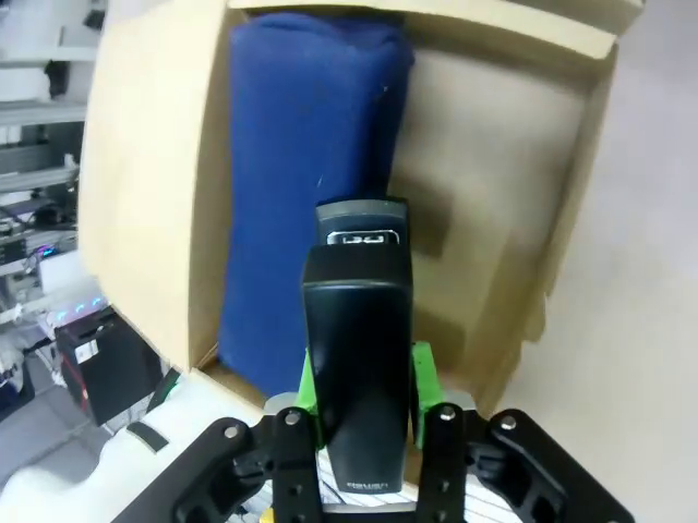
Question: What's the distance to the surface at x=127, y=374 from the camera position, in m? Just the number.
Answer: 1.684

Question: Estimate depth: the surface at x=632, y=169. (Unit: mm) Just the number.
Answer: 177

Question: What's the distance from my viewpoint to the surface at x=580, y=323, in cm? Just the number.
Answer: 21.2

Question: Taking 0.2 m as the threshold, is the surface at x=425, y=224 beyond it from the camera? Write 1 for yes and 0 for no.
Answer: 1

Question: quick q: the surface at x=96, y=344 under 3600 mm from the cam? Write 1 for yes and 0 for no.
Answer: 1

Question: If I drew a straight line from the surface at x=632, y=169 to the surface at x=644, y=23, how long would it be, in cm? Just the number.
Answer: 9.0

